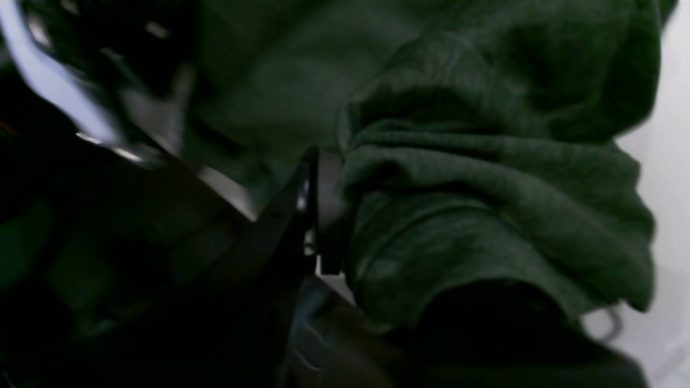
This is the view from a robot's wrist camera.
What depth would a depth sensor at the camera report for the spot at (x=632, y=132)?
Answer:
The camera is 12.7 centimeters from the spot at (x=632, y=132).
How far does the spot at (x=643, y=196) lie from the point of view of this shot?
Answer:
I'd estimate 13.2 centimeters.
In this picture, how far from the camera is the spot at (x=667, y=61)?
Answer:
11.5 centimeters.
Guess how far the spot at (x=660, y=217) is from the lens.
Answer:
The camera is 13.2 centimeters from the spot at (x=660, y=217).
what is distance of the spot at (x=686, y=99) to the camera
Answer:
The camera is 11.7 centimeters from the spot at (x=686, y=99).
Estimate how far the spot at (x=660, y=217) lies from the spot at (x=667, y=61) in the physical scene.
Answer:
roughly 6.8 centimeters
